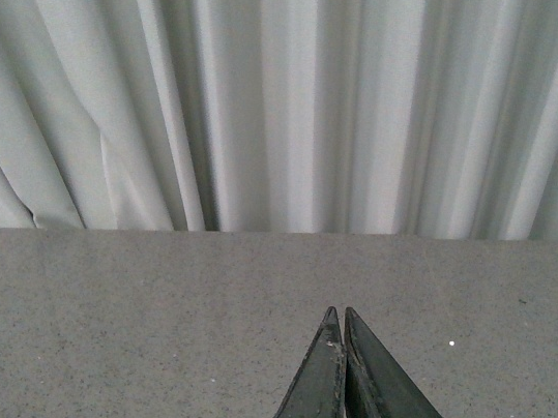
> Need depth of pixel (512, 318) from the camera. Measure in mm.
495 millimeters
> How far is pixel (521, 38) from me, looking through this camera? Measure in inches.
21.4 inches
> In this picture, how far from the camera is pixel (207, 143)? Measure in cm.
66.0 centimeters
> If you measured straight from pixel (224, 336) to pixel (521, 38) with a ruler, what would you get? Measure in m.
0.548 meters
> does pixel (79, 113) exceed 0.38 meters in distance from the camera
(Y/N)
Y
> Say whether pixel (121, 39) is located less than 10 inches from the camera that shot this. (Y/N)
N
